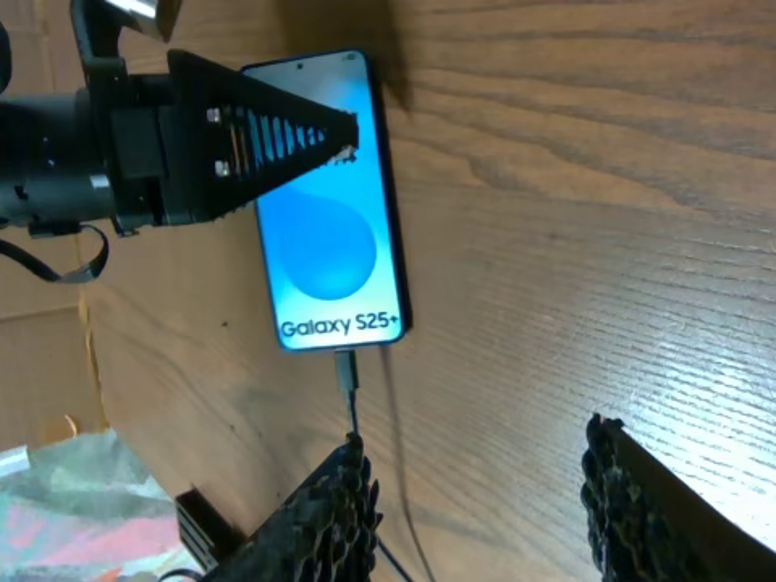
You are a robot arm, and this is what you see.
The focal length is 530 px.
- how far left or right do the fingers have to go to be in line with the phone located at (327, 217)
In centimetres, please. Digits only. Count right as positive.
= -7.4
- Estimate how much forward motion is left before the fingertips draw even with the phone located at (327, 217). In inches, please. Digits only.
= 8.1
